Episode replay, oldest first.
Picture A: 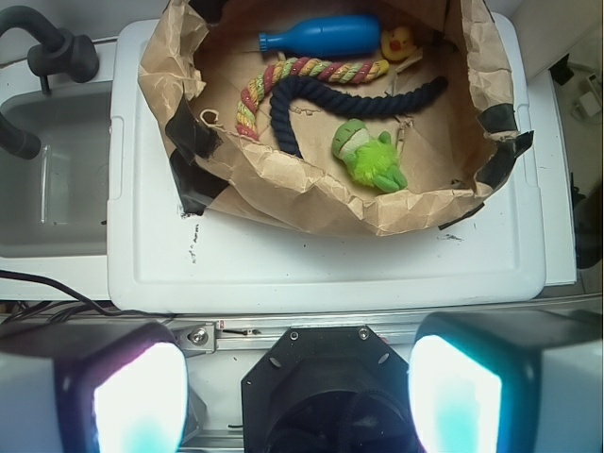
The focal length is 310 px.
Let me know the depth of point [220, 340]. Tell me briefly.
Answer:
Relative to the camera, point [220, 340] sits at a depth of 29.9 centimeters.
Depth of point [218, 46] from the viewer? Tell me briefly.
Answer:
Point [218, 46] is at a depth of 29.8 centimeters.
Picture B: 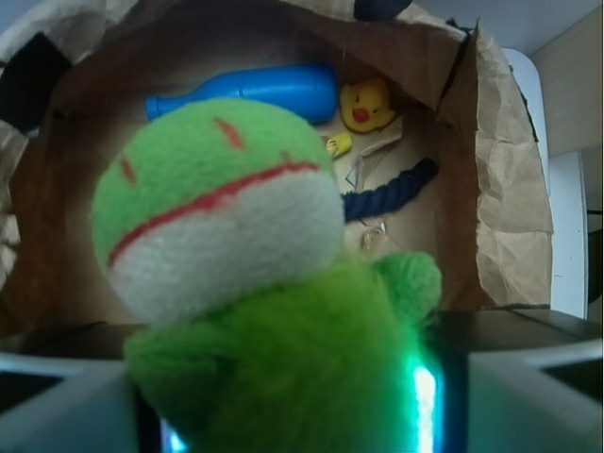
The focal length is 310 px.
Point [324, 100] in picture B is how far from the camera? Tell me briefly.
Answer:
The estimated depth of point [324, 100] in picture B from the camera is 18.5 centimeters.
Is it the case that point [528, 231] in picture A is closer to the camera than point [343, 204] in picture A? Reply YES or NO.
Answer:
NO
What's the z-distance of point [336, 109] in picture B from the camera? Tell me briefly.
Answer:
Seen from the camera, point [336, 109] in picture B lies at a depth of 19.9 centimeters.
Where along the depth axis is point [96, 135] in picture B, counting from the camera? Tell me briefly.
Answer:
The depth of point [96, 135] in picture B is 19.5 centimeters.
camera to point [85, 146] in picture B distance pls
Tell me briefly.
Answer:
The depth of point [85, 146] in picture B is 19.4 centimeters.
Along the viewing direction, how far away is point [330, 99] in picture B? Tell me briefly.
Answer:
Point [330, 99] in picture B sits 18.5 centimeters from the camera.
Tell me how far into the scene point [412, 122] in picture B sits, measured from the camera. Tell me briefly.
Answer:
Point [412, 122] in picture B appears at a camera distance of 20.3 centimeters.
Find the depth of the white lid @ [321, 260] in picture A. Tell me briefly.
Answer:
The depth of the white lid @ [321, 260] in picture A is 29.6 centimeters.
